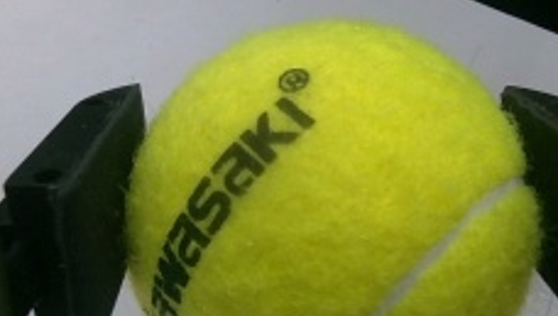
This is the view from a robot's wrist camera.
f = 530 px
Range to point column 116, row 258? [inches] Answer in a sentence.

Point column 116, row 258 appears at a camera distance of 3.7 inches.

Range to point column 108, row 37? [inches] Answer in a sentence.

Point column 108, row 37 appears at a camera distance of 14.0 inches.

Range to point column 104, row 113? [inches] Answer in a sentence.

Point column 104, row 113 appears at a camera distance of 3.8 inches.

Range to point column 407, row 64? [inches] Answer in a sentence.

Point column 407, row 64 appears at a camera distance of 3.3 inches.

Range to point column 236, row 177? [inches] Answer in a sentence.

Point column 236, row 177 appears at a camera distance of 3.0 inches.

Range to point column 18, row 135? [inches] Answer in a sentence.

Point column 18, row 135 appears at a camera distance of 11.5 inches.

